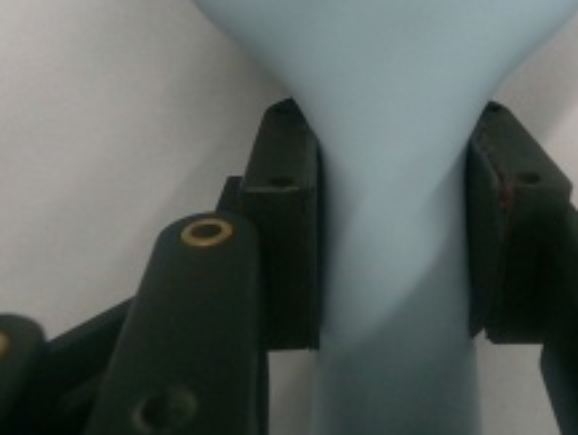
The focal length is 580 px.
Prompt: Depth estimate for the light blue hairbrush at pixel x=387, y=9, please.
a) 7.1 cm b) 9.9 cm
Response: a) 7.1 cm

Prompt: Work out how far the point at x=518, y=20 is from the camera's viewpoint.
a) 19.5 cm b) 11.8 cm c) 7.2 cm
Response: c) 7.2 cm

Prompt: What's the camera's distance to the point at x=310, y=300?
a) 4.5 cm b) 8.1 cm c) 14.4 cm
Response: b) 8.1 cm

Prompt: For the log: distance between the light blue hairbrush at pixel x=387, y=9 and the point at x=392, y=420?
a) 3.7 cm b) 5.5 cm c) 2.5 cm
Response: b) 5.5 cm

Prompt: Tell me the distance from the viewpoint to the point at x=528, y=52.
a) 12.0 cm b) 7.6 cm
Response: b) 7.6 cm

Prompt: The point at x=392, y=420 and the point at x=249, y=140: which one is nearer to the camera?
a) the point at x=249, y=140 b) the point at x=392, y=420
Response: b) the point at x=392, y=420

